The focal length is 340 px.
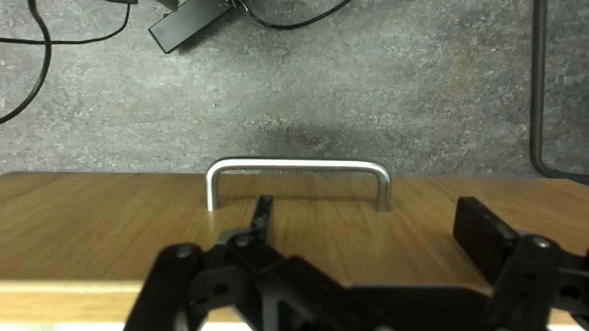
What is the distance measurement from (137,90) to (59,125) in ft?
0.844

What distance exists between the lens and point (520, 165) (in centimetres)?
98.1

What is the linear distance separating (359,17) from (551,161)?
2.280 ft

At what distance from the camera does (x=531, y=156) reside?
976mm

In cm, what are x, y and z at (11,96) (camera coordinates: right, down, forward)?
(-79.3, -19.6, 94.1)

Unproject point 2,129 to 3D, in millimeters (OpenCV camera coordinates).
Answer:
(-844, -106, 972)

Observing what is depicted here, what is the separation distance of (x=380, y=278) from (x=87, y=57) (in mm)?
1040

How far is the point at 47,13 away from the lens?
34.57 inches

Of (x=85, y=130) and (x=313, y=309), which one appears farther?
(x=85, y=130)

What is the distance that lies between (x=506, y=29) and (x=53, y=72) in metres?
1.233

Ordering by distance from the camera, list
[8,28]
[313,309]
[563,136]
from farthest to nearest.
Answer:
[563,136] > [8,28] > [313,309]

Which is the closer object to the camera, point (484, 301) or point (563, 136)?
point (484, 301)

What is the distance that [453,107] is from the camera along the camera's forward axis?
94.6 cm

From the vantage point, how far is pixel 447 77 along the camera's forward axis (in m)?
0.927

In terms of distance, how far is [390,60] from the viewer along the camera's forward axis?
0.918m

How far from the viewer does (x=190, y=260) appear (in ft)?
0.342

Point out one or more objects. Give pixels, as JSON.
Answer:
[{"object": "thin metal handle", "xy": [299, 164]}]

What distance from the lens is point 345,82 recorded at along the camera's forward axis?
3.061 feet
